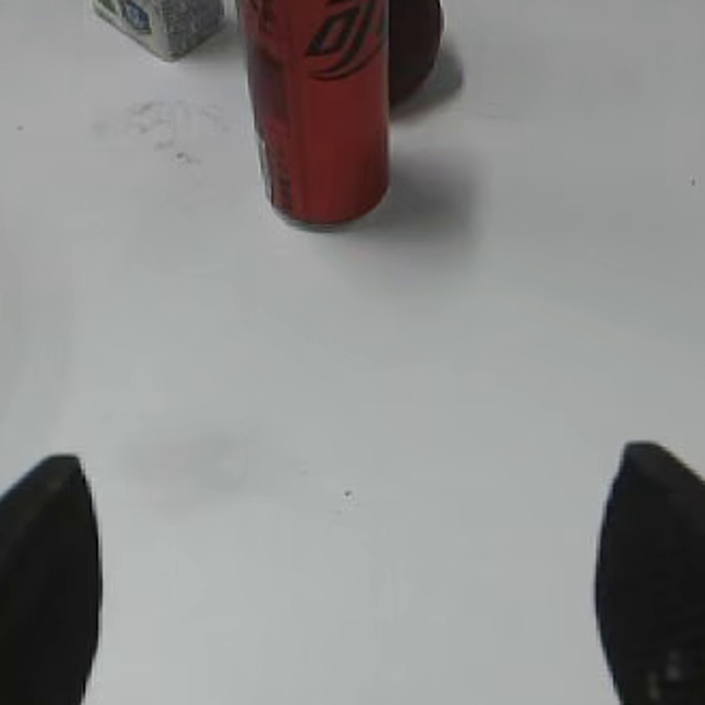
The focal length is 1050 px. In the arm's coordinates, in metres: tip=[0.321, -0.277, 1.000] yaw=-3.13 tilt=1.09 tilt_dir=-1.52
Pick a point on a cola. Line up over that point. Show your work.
Cola: at (310, 37)
Where the gripper would land: below the picture
Gap right in the picture: about -0.019 m
Gap up in the picture: about 0.245 m
Picture right, in the arm's axes = (cos(yaw), sin(yaw)) = (cos(-3.13), sin(-3.13)) = (-1.000, -0.012)
Picture up, in the arm's axes = (-sin(yaw), cos(yaw)) = (0.012, -1.000)
Move = gap right * picture right + gap up * picture up = -0.019 * (-1.000, -0.012) + 0.245 * (0.012, -1.000) = (0.022, -0.245) m
Goal = tip + move = (0.321, -0.277) + (0.022, -0.245) = (0.343, -0.522) m
Distance to move = sqrt(0.022^2 + (-0.245)^2) = 0.246 m
Lined up before the move (within 0.02 m)? 0.246 >= 0.02, so no
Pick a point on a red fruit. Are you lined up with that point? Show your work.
Red fruit: at (406, 5)
Where the gripper would land: below the picture
Gap right in the picture: about 0.017 m
Gap up in the picture: about 0.327 m
Picture right, in the arm's axes = (cos(yaw), sin(yaw)) = (cos(-3.13), sin(-3.13)) = (-1.000, -0.012)
Picture up, in the arm's axes = (-sin(yaw), cos(yaw)) = (0.012, -1.000)
Move = gap right * picture right + gap up * picture up = 0.017 * (-1.000, -0.012) + 0.327 * (0.012, -1.000) = (-0.013, -0.327) m
Goal = tip + move = (0.321, -0.277) + (-0.013, -0.327) = (0.308, -0.604) m
Distance to move = sqrt((-0.013)^2 + (-0.327)^2) = 0.327 m
Lined up (within 0.02 m)? 0.327 >= 0.02, so no
